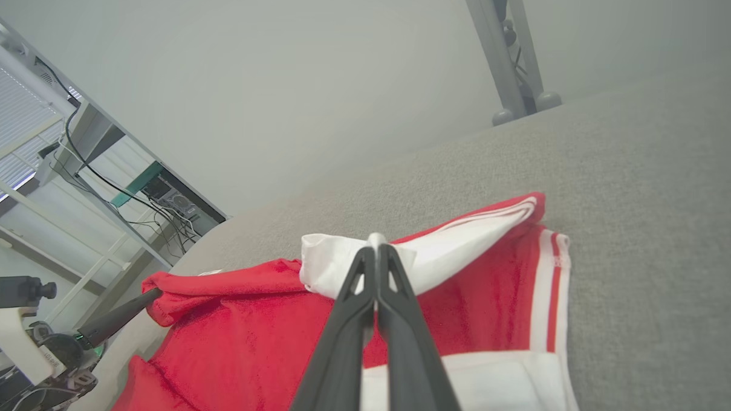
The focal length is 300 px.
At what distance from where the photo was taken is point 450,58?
0.52 meters

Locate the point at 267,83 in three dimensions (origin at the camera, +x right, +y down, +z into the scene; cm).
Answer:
(-21.1, -26.2, 66.8)

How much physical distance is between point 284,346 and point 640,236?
262 mm

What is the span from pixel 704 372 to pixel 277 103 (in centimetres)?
74.0

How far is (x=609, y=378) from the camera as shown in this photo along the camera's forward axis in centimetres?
11.7

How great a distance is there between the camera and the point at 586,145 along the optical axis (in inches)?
9.64

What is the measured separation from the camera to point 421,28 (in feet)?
1.66

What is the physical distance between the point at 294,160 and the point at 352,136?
0.19 meters

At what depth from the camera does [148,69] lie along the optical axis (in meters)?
0.71

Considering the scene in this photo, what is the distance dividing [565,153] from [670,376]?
7.44 inches

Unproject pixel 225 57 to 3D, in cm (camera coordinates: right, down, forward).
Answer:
(-29.5, -31.3, 65.8)

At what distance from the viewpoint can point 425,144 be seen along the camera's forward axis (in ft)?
2.09

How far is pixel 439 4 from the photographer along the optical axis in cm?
47.7

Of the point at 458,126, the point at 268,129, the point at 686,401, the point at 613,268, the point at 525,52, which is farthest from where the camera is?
the point at 268,129

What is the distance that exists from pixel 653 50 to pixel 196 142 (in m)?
0.98

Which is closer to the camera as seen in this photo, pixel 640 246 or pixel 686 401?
pixel 686 401

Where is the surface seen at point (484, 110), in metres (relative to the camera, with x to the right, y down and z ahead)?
(0.217, -0.173, 0.558)

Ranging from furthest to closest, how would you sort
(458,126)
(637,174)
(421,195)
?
(458,126) → (421,195) → (637,174)

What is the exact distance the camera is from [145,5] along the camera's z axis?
24.96 inches

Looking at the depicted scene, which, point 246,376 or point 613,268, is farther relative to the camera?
point 246,376

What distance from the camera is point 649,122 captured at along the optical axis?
226mm

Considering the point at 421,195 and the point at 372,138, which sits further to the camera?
the point at 372,138

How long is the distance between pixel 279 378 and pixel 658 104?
0.38 meters
